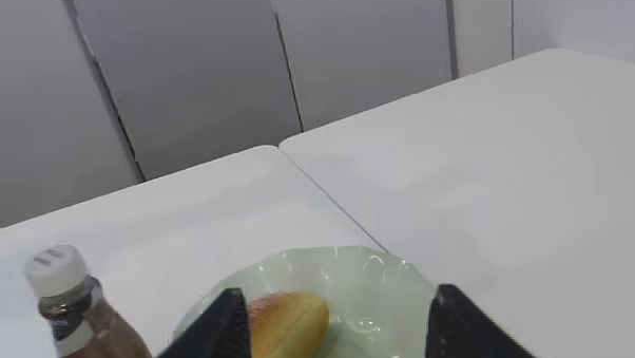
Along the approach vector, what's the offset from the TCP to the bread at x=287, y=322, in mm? 220 millimetres.
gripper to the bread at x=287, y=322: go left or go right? Left.
